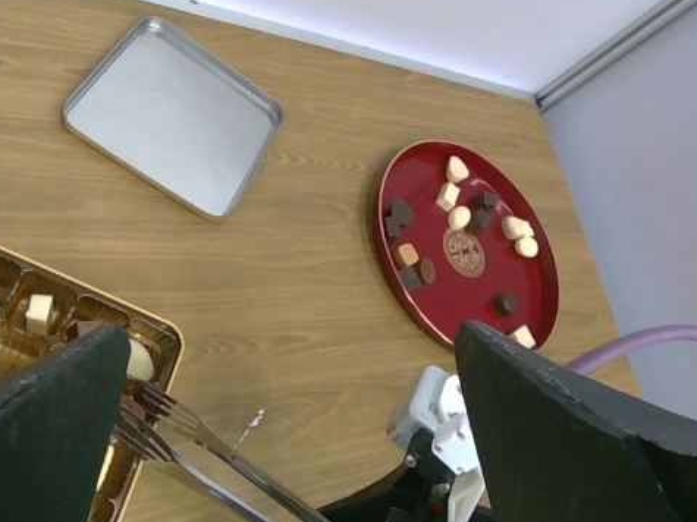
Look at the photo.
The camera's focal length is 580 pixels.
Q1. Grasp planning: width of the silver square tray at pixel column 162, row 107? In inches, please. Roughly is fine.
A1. 7in

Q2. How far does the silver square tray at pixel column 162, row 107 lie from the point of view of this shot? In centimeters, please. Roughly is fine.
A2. 59cm

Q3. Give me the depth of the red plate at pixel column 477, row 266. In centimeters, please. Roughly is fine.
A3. 74cm

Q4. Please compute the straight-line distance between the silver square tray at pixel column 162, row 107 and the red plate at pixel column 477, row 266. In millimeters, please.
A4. 431mm

